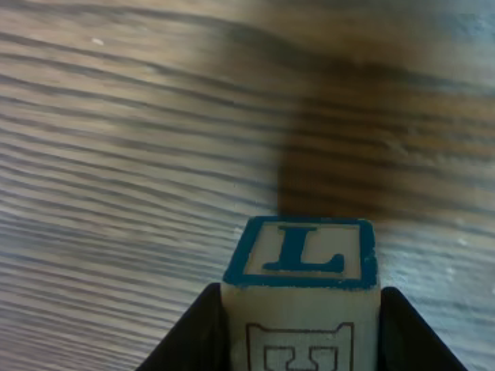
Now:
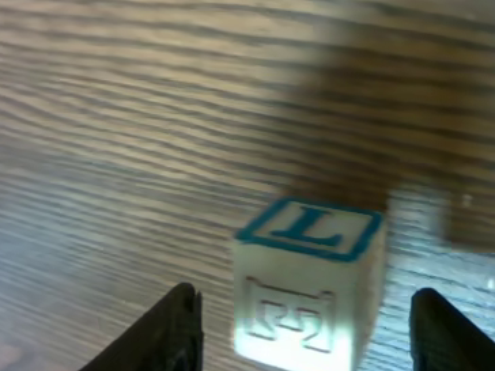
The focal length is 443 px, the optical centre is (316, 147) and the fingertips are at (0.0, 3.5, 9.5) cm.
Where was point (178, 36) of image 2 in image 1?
out of view
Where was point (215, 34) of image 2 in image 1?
[13, 82]
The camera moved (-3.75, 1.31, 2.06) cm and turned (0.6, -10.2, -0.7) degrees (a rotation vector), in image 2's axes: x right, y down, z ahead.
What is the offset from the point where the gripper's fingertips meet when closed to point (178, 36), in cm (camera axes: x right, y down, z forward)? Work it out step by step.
Same point in image 1: out of view, so can't triangulate
Depth by eye ≈ 12.9 cm
Right of the camera = (x - centre x) * depth / focal length = (178 - 316) * 12.9 / 443 = -4.0 cm
Down from the camera = (y - centre y) * depth / focal length = (36 - 147) * 12.9 / 443 = -3.2 cm
Offset = (right, down, depth) - fingertips = (-4.0, -3.2, 12.9) - (0.0, 3.5, 9.5) = (-4.0, -6.7, 3.4) cm
Is that point where the fingertips would close? no
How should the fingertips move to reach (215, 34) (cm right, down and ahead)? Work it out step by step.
Same point in image 1: (13, 82)
Lens distortion: small
With the camera's turn undone = (13, 82) rotated by (-0.6, 10.2, 0.7) degrees = (118, 90)
Parallax in x = 118 - 215 = -97 px
Pixels from centre = 118 - 316 = -198 px
Depth = (focal length * move right - pixels from centre * move ahead) / parallax = (443 * (-3.75) - (-198) * 2.06) / (-97) = (-1661.25 - (-407.88)) / (-97) = -1253.37 / (-97) = 12.9 cm
Right of the camera = (x - centre x) * depth / focal length = (215 - 316) * 12.9 / 443 = -2.9 cm
Down from the camera = (y - centre y) * depth / focal length = (34 - 147) * 12.9 / 443 = -3.3 cm
Offset = (right, down, depth) - fingertips = (-2.9, -3.3, 12.9) - (0.0, 3.5, 9.5) = (-2.9, -6.8, 3.4) cm
Is that point where the fingertips would close? no
